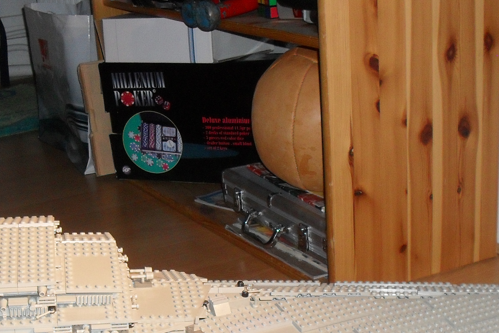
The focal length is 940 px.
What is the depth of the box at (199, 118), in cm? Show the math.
Edges: (98, 65), (270, 65)
True size ≈ 36.1 cm
Size in pixels = 270 - 98 = 172 px
Distance = focal length * true size / size in pixels = 940 * 36.1 / 172 = 197.3 cm
